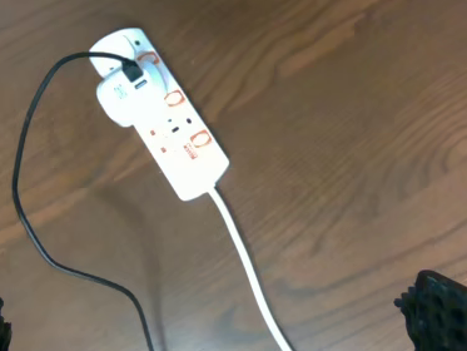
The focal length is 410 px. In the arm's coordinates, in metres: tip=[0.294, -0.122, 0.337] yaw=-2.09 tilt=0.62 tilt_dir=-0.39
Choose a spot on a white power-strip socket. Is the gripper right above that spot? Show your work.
White power-strip socket: pixel (175, 134)
Going straight down, the gripper lands at: (221, 265)
Gap right in the image ~ -0.047 m
Gap up in the image ~ 0.136 m
Image right, in the arm's axes = (cos(yaw), sin(yaw)) = (cos(-2.09), sin(-2.09)) = (-0.496, -0.868)
Image up, in the arm's axes = (-sin(yaw), cos(yaw)) = (0.868, -0.496)
Move = gap right * image right + gap up * image up = -0.047 * (-0.496, -0.868) + 0.136 * (0.868, -0.496) = (0.141, -0.027) m
Goal = tip + move = (0.294, -0.122) + (0.141, -0.027) = (0.435, -0.149) m
Distance to move = sqrt(0.141**2 + (-0.027)**2) = 0.144 m
Lined up (within 0.02 m)? 0.144 >= 0.02, so no
